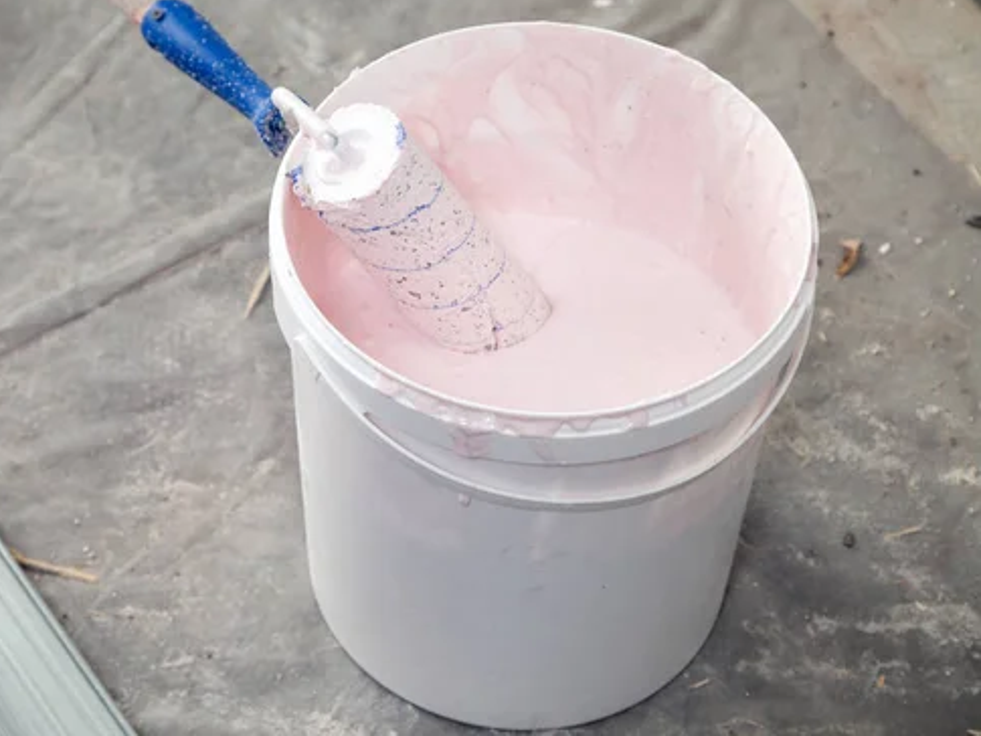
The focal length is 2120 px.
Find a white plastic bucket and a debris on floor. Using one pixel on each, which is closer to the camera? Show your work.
White plastic bucket: at (537, 496), depth ≈ 109.8 cm
Debris on floor: at (53, 569), depth ≈ 144.2 cm
Compare the depths: 109.8 < 144.2
Closer: white plastic bucket
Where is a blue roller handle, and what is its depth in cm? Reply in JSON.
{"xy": [213, 65], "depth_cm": 116.1}
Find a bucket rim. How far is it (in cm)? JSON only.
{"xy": [553, 417], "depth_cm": 105.5}
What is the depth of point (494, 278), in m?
1.21
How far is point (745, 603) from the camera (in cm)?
140.4
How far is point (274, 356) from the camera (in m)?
1.54
